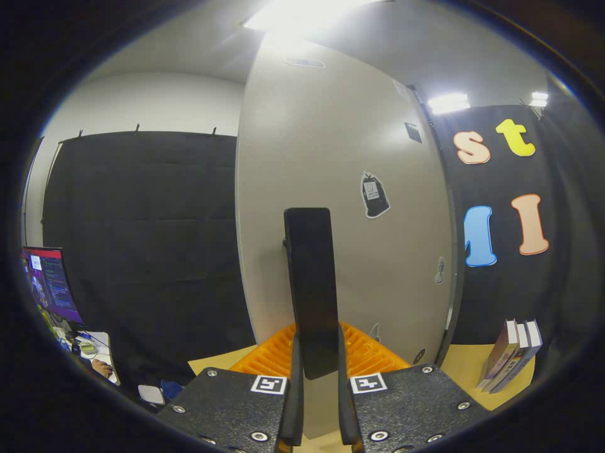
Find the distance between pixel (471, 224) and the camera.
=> 30.1 inches
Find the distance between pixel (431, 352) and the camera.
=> 10.9 inches
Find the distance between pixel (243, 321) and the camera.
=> 43.5 inches
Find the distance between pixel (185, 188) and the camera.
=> 41.7 inches
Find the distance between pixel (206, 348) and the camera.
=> 36.4 inches
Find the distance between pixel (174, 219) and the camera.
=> 39.1 inches
